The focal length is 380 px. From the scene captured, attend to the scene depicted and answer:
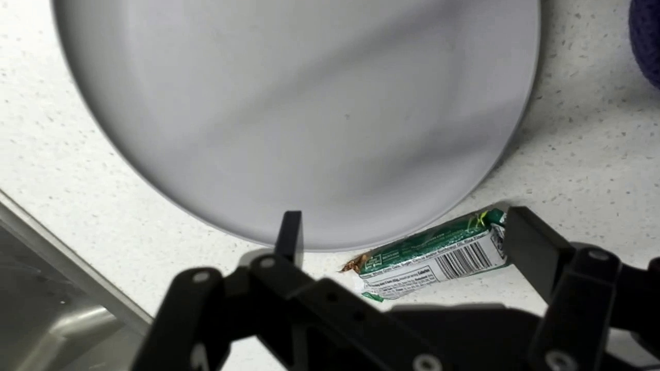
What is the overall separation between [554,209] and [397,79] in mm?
141

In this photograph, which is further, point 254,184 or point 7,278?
point 7,278

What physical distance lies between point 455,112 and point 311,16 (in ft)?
0.320

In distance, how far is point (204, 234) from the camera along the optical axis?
317mm

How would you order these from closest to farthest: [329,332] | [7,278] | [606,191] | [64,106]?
[329,332]
[606,191]
[64,106]
[7,278]

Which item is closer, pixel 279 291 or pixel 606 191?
pixel 279 291

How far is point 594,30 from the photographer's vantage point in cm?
19.0

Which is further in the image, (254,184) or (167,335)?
(254,184)

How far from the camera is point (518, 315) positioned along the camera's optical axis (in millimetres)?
91

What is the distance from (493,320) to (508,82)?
14.9 cm

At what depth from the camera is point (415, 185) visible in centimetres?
25.0

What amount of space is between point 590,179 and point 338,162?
0.160 m

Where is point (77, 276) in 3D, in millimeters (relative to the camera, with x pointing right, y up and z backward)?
(-257, -96, -378)

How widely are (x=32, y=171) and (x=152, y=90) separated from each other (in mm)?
151

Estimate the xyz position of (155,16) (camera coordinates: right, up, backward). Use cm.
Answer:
(-10.1, 9.4, -21.4)

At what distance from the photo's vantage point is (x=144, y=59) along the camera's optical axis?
0.750 ft

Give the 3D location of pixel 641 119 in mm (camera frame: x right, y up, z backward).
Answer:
(174, 35, -212)

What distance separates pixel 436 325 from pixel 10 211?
15.61 inches

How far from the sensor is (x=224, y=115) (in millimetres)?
245

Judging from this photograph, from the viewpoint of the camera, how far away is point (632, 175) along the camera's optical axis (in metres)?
0.232

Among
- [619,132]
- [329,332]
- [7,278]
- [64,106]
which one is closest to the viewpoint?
[329,332]

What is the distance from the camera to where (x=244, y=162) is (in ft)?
0.865

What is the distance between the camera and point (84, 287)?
38.7cm
